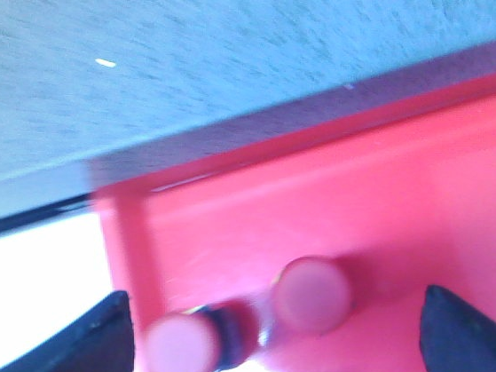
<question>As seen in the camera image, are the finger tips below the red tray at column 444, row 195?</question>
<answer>Yep.</answer>
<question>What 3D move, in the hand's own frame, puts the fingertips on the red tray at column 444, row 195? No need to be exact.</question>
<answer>Right 11 cm, down 3 cm and forward 18 cm.</answer>
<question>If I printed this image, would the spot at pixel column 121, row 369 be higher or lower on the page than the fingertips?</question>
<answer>Lower.</answer>
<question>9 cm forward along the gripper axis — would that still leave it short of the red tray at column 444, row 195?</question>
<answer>Yep.</answer>
